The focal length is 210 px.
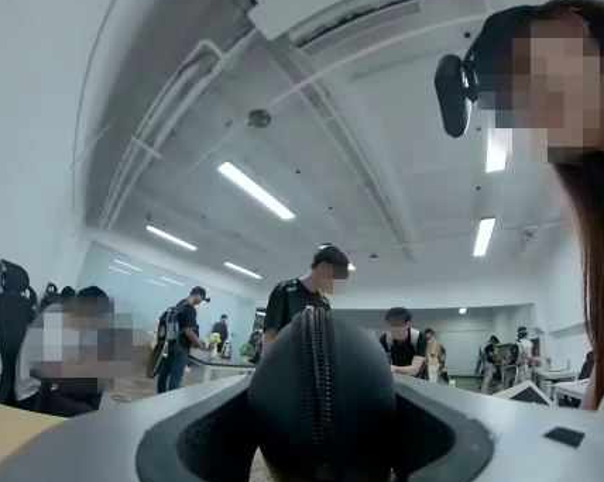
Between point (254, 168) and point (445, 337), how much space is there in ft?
19.323

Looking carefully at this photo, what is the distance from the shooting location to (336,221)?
4.309 metres

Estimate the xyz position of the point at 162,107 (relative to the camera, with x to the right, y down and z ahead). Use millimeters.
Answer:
(-1222, -1208, 1608)

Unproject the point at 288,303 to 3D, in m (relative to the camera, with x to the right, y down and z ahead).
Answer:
(-0.080, 0.362, 1.197)

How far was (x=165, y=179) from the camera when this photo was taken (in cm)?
381.2

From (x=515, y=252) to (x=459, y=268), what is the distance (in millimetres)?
1513

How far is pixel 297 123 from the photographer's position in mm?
2586

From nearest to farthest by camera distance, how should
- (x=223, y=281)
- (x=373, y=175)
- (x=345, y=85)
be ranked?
(x=345, y=85), (x=373, y=175), (x=223, y=281)

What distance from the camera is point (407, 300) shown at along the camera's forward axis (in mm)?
4979

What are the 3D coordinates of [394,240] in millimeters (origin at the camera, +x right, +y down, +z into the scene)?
(2049, -50, 4514)

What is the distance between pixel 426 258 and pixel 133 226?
7.351m

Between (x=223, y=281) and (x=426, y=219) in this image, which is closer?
(x=426, y=219)

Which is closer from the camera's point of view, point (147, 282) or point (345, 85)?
point (345, 85)

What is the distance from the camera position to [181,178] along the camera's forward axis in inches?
147.23

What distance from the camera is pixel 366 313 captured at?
546.7 centimetres

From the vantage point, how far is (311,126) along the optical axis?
2.590 meters

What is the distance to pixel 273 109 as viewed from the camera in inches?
96.53

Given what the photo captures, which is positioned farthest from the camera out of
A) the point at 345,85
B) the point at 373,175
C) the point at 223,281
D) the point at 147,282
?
the point at 223,281

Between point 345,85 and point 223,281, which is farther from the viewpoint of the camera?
point 223,281

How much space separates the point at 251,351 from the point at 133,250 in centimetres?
404.5

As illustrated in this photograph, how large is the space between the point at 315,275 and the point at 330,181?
2420mm

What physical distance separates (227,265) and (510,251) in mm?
7645

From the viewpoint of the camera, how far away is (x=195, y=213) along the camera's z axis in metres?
4.809
